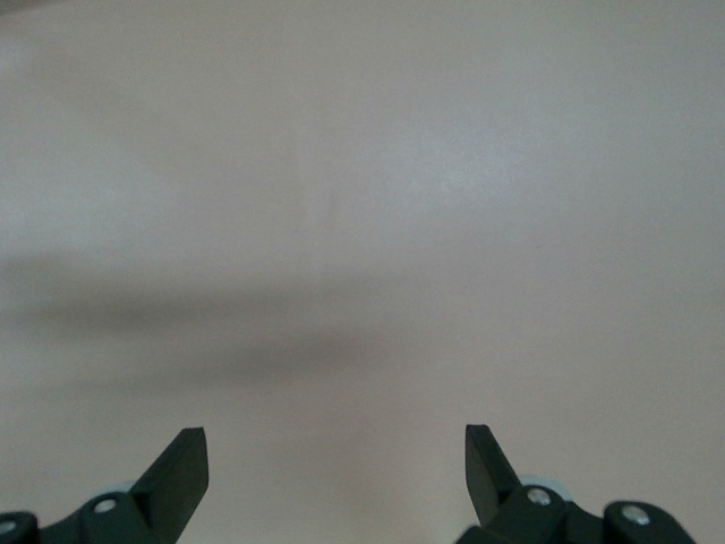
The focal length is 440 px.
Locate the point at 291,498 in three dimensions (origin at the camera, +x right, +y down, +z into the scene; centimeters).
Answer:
(-11.7, 35.5, 69.0)

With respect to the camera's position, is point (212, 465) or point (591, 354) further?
point (212, 465)

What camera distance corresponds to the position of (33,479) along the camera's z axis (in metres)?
0.718

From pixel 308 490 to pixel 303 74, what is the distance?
62.2 cm

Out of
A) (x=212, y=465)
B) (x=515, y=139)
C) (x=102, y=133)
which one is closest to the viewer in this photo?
(x=515, y=139)

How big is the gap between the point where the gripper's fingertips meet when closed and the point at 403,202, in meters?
0.486

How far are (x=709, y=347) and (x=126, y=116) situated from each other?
35.31 inches

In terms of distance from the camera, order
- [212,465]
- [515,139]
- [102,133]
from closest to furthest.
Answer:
[515,139]
[102,133]
[212,465]

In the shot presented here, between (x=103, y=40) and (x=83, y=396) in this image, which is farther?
(x=83, y=396)

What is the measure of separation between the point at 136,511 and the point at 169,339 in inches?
24.37

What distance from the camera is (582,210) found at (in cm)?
60.2

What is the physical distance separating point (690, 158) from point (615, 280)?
0.615 feet

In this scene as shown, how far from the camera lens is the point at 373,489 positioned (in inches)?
26.70

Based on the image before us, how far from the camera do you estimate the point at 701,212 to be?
1.937 feet

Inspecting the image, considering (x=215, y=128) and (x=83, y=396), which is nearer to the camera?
(x=215, y=128)

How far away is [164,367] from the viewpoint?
67.6cm

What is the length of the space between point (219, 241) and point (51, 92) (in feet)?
1.069

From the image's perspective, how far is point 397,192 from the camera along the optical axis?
616 millimetres

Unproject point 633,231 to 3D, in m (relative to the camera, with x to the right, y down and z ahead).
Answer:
(0.371, -0.058, 0.600)

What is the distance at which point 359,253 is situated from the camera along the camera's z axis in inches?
24.86

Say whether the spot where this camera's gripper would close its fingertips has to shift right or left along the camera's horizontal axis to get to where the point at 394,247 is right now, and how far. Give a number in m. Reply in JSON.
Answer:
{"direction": "right", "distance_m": 0.053}

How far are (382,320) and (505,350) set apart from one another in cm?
18.4

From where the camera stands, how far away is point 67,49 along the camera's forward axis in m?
0.623

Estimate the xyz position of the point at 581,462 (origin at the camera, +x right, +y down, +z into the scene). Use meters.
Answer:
(0.323, 0.283, 0.649)

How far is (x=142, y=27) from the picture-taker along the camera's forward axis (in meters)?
0.612

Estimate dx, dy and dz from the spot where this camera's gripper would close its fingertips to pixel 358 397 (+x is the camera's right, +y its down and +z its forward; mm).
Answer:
(0, 126, 496)

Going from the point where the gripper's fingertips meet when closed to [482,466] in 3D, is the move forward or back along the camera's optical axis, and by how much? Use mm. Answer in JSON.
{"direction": "back", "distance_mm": 39}
